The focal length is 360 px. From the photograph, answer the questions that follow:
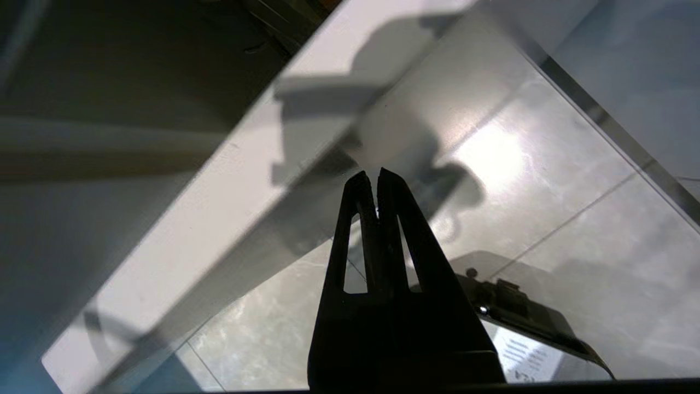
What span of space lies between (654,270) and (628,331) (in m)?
0.14

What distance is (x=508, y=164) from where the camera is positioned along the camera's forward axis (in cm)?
76.4

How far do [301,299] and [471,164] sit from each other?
1.752 feet

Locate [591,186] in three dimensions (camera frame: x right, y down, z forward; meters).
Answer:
(0.493, -0.032, 0.719)

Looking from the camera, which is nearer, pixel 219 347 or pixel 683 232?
pixel 683 232

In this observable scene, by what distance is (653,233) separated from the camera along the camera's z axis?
0.70 metres

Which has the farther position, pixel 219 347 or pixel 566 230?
pixel 219 347

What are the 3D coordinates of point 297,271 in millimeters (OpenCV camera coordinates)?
(-137, 178, 911)

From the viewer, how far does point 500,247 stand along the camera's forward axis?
0.80 metres

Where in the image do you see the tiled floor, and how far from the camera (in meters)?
[546, 230], 0.763 meters

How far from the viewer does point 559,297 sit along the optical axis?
77.6 cm

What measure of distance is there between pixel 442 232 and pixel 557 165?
28.2 cm

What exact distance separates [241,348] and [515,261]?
766 millimetres

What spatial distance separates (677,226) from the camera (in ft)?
2.26

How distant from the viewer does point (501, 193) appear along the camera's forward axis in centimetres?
78.0

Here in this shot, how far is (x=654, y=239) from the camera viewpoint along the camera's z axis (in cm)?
70.4

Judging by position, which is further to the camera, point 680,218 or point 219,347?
point 219,347

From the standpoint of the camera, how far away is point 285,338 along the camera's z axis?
3.136ft
